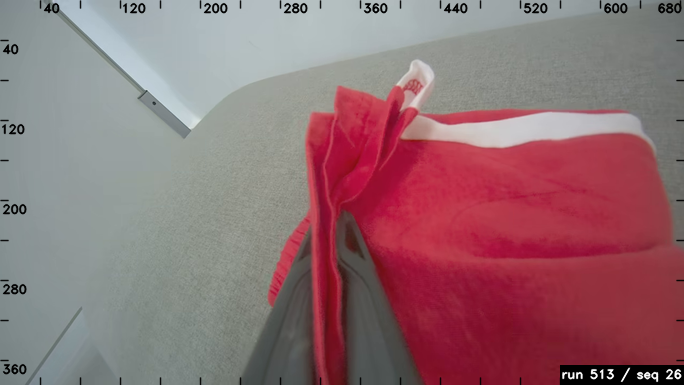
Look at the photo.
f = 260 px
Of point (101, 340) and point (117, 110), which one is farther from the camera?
Point (117, 110).
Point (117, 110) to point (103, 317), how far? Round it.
88 cm.
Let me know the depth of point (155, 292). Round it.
27 cm.
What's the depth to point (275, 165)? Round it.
28 cm.
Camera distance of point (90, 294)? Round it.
35 cm.
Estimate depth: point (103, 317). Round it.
31 cm.
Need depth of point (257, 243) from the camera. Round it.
23 cm.
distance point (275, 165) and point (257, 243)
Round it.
9 cm.
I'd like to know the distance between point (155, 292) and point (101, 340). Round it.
10 cm.
